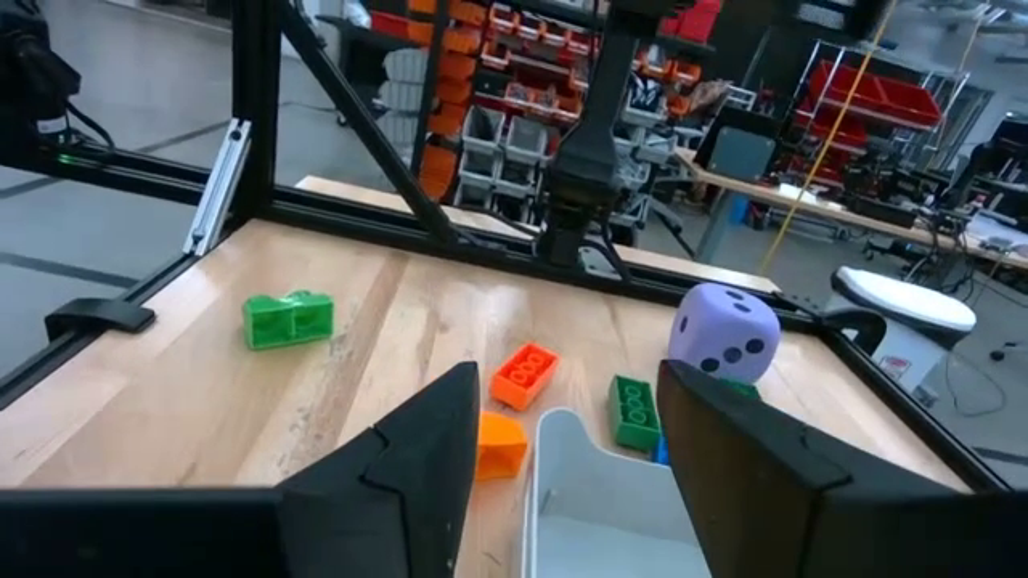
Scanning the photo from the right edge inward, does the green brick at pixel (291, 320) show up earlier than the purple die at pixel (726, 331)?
No.

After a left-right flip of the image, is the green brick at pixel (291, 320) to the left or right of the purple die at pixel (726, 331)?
Right.

